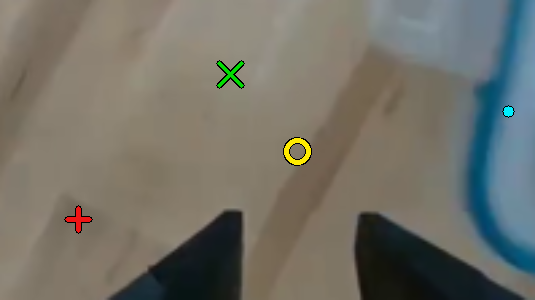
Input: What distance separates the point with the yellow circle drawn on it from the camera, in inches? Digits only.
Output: 7.9
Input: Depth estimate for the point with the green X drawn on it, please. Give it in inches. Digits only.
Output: 7.6
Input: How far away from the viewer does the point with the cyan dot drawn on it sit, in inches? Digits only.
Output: 8.5
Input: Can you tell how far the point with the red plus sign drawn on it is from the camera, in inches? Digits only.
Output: 7.4
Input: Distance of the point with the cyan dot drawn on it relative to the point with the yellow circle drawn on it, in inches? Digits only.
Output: 3.7
